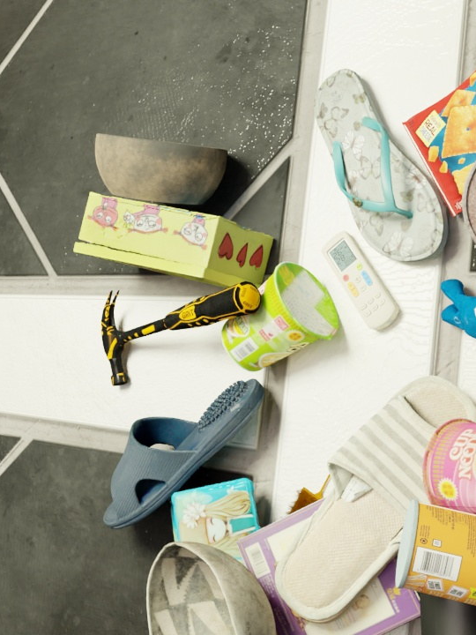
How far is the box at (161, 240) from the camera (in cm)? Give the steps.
Edge pixels: (81, 219), (267, 261)
Actual size ~ 23.5 cm
Size in pixels = sqrt((267 - 81)**2 + (261 - 219)**2) = 191 px
Focal length ~ 810 px
Distance from the camera = focal length * actual size / size in pixels = 810 * 23.5 / 191 = 99.7 cm
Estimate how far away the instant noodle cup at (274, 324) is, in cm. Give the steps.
Edge pixels: (321, 283), (239, 365)
Actual size ~ 13.1 cm
Size in pixels = sqrt((321 - 239)**2 + (365 - 283)**2) = 116 px
Distance from the camera = focal length * actual size / size in pixels = 810 * 13.1 / 116 = 91.5 cm
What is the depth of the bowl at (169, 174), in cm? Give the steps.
Edge pixels: (95, 161), (223, 177)
Actual size ~ 16.0 cm
Size in pixels = sqrt((223 - 95)**2 + (177 - 161)**2) = 129 px
Distance from the camera = focal length * actual size / size in pixels = 810 * 16.0 / 129 = 100.5 cm
